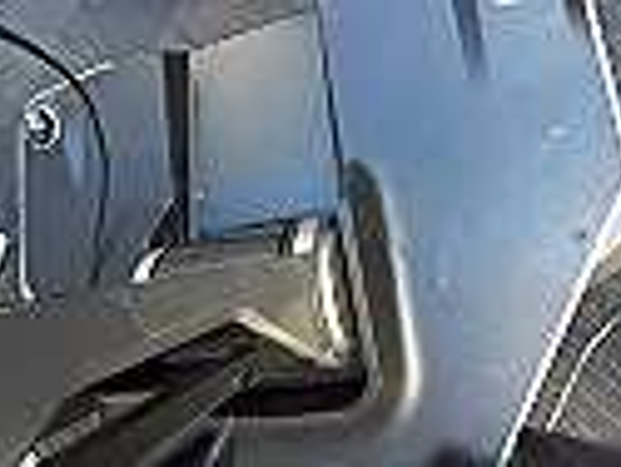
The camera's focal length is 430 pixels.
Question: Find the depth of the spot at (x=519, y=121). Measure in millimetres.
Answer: About 377 mm

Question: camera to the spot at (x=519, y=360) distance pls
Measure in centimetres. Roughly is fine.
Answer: About 36 cm

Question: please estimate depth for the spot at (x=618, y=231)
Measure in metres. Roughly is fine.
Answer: About 0.35 m

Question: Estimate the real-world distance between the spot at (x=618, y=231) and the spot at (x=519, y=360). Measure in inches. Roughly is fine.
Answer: About 5 in

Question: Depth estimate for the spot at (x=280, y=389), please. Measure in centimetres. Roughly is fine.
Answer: About 44 cm

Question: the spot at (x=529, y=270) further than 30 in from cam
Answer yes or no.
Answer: No

